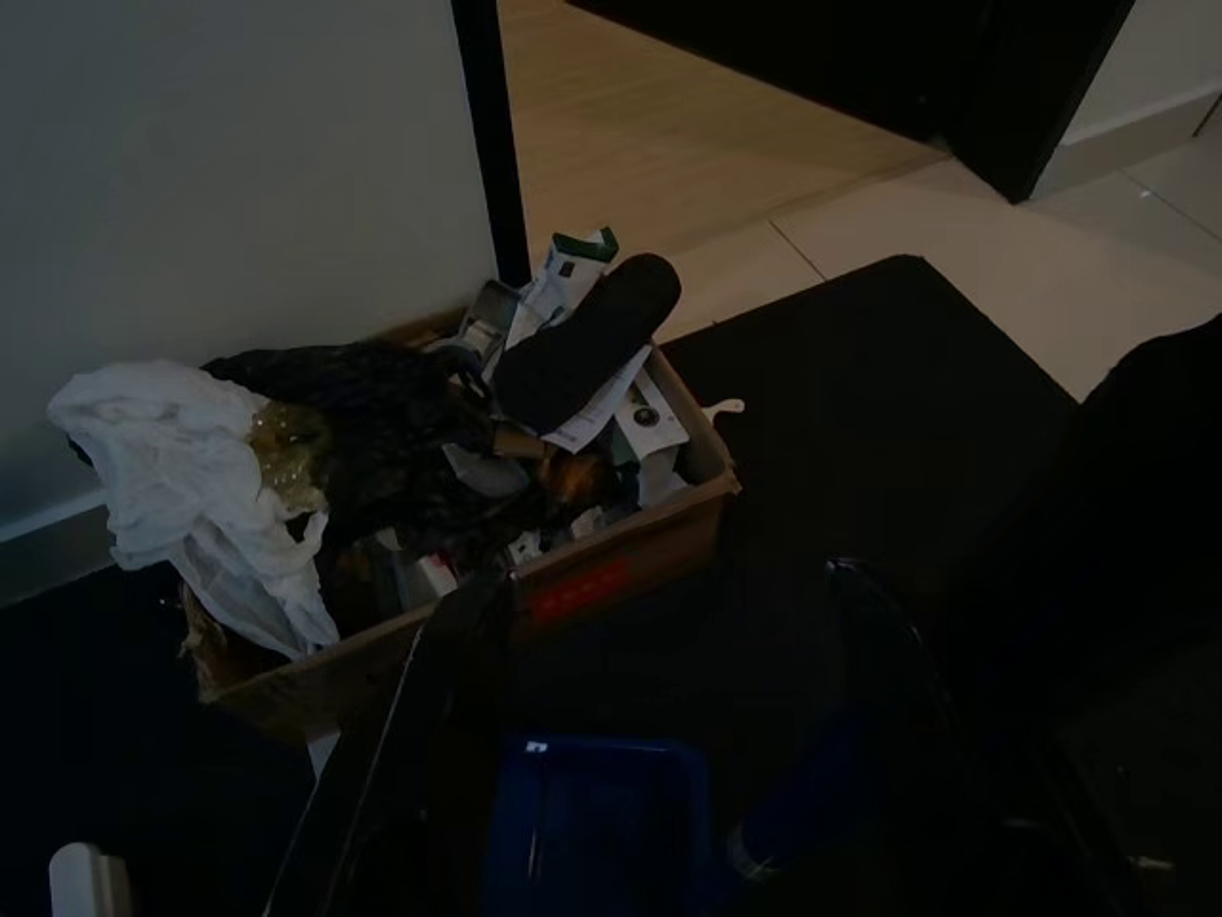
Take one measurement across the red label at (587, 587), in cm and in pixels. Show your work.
True span: about 9.1 cm
Edges: (531, 613), (627, 569)
Span in pixels = sqrt((627 - 531)^2 + (613 - 569)^2) = 106 px
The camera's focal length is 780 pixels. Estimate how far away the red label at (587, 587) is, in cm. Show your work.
Depth = focal length * true span / span in pixels = 780 * 9.1 / 106 = 67.0 cm
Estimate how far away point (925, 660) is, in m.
0.09
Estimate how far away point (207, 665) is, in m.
0.55
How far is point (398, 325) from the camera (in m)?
0.74
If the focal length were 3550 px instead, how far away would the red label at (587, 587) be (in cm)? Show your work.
Depth = focal length * true span / span in pixels = 3550 * 9.1 / 106 = 304.8 cm
